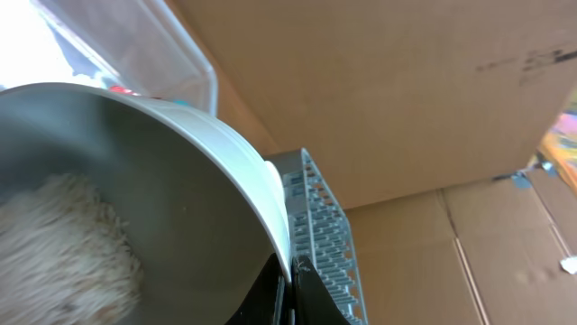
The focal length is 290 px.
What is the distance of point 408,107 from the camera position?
75.0cm

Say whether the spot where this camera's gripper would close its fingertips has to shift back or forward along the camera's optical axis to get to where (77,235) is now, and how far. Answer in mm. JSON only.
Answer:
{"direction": "forward", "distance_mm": 26}

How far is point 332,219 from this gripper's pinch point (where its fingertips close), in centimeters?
78.0

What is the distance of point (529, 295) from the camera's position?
918 mm

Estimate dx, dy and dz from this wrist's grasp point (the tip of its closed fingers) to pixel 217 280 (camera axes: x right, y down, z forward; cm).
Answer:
(-3.4, 2.2, 4.5)

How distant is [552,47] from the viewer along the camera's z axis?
0.62 metres

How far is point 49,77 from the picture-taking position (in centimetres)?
21.6

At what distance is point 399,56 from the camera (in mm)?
619

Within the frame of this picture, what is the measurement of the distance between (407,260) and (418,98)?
66.4cm

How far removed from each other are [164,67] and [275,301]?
31.7cm

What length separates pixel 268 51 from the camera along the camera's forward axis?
594 mm

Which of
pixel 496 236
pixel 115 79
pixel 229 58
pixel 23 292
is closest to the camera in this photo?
pixel 23 292

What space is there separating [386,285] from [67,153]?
1.17m

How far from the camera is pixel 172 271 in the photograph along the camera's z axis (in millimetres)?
144

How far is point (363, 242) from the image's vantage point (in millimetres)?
1206

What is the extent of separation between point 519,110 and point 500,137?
123mm

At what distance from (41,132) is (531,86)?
36.39 inches

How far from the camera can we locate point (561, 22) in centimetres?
56.7

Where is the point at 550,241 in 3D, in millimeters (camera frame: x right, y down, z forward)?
(865, 258, 962)

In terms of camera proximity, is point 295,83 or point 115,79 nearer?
point 115,79

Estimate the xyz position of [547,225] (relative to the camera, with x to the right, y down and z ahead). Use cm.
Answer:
(87.7, 21.0, 98.5)

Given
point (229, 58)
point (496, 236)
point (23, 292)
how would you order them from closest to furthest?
point (23, 292), point (229, 58), point (496, 236)

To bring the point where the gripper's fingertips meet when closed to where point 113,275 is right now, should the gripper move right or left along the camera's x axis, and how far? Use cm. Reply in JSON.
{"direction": "left", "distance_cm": 7.8}

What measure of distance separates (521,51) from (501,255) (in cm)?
70.7

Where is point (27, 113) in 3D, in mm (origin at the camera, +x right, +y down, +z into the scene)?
(-83, -16, 92)

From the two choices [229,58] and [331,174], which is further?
[331,174]

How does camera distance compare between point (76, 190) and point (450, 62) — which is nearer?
point (76, 190)
